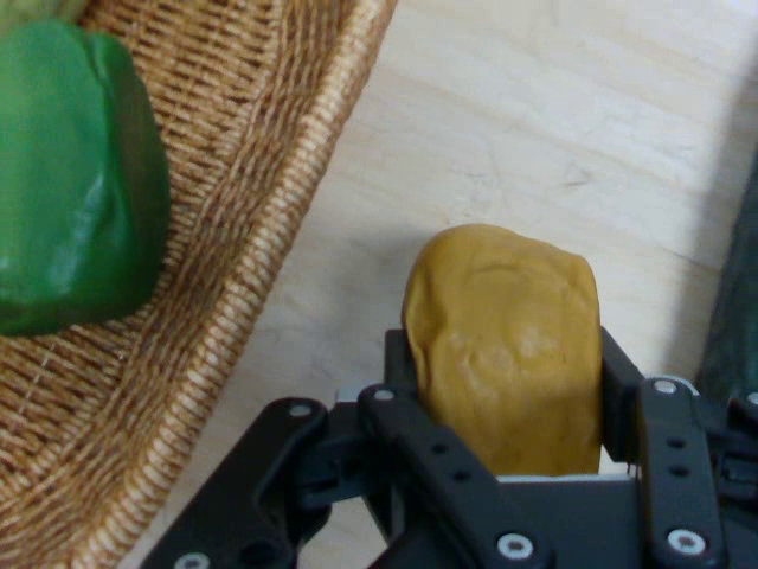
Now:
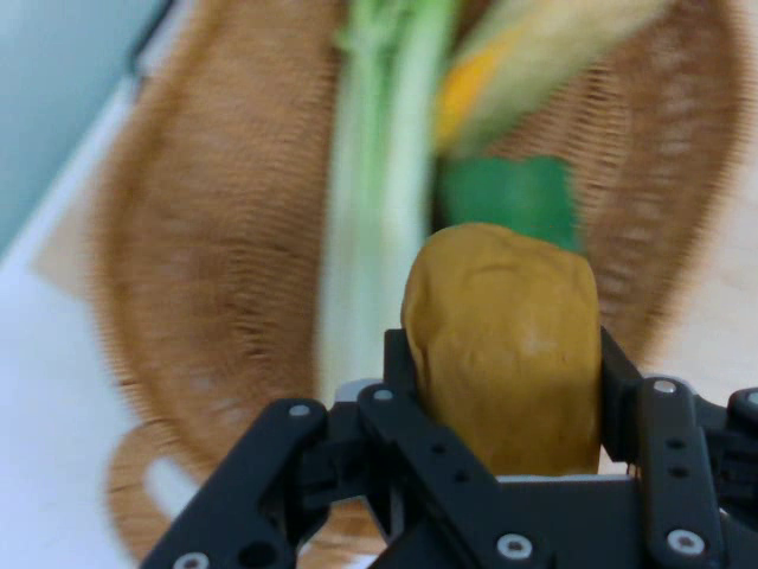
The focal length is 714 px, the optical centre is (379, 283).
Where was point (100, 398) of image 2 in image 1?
out of view
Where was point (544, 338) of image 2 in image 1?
moved
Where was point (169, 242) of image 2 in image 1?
out of view
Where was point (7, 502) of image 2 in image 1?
out of view
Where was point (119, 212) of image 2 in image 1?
out of view
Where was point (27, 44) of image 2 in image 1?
out of view
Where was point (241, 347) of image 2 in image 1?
out of view
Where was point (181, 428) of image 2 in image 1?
out of view
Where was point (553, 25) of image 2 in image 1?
out of view
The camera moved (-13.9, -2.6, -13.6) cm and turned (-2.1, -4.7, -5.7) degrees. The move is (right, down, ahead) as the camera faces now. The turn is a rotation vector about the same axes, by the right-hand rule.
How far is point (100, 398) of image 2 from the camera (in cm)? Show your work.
In image 1: out of view, so can't triangulate
Depth: about 41.0 cm
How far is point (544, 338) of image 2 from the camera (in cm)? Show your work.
In image 1: it moved, so can't triangulate
Depth: about 16.0 cm
